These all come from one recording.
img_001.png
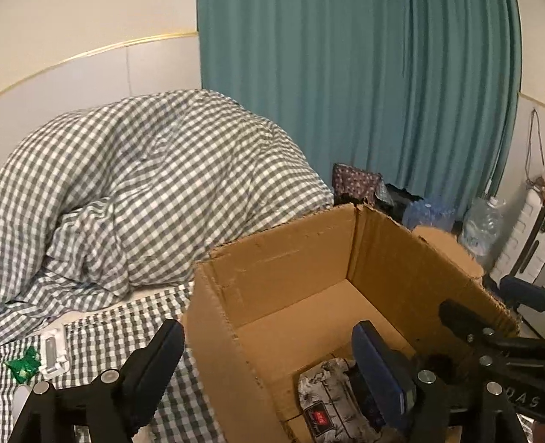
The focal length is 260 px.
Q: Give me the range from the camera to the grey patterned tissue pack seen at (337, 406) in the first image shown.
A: About 22.3 centimeters.
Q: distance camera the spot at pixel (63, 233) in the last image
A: About 32.0 centimeters.
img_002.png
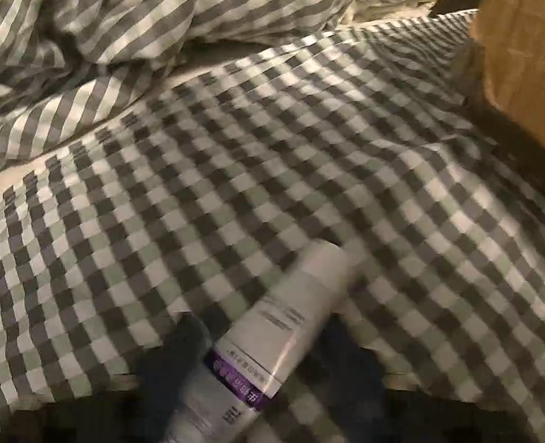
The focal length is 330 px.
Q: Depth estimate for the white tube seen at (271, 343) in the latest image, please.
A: About 10.2 centimeters.
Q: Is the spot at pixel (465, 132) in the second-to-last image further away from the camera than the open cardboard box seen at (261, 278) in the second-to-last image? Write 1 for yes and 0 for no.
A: 1
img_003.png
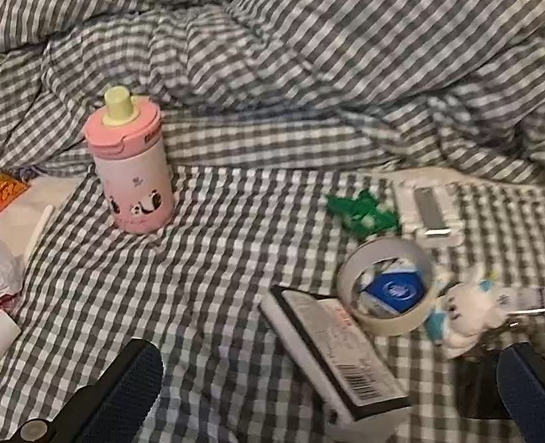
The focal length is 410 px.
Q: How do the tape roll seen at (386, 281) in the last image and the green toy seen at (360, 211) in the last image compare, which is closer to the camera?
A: The tape roll.
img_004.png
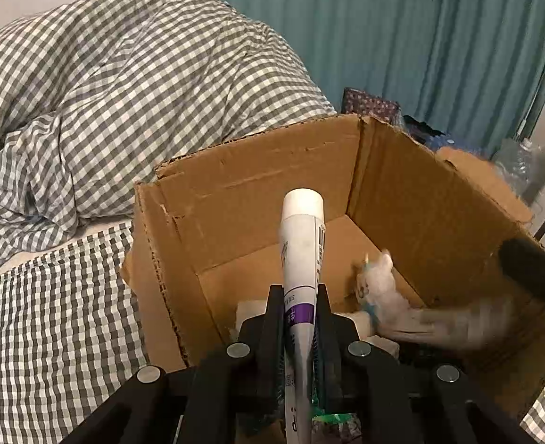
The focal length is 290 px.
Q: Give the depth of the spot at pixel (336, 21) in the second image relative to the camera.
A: About 23.1 centimeters.
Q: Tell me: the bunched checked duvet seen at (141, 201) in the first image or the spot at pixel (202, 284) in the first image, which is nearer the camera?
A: The spot at pixel (202, 284) in the first image.
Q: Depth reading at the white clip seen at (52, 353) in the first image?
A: About 28.3 centimeters.
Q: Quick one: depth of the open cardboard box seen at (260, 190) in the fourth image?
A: About 28.7 centimeters.
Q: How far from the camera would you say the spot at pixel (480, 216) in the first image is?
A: About 123.1 centimeters.
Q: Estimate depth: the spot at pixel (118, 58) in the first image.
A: About 84.5 centimeters.
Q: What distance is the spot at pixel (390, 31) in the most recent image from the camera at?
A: About 142.5 centimeters.
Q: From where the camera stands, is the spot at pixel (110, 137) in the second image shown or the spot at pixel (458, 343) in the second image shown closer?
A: The spot at pixel (458, 343) in the second image shown.
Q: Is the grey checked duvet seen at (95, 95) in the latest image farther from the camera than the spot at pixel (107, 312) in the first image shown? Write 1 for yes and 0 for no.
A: 0
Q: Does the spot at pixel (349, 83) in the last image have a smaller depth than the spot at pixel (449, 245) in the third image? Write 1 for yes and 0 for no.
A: 0
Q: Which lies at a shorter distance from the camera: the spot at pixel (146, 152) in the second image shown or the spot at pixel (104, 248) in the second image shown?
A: The spot at pixel (104, 248) in the second image shown.
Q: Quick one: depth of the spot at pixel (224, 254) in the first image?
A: About 29.4 centimeters.
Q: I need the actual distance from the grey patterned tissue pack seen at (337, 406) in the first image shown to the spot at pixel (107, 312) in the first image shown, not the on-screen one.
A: About 39.9 centimeters.
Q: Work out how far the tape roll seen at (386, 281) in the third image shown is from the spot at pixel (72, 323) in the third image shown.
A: About 29.9 centimeters.
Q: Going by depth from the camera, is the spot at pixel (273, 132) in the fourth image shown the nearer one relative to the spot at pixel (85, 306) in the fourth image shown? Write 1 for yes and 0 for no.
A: 1
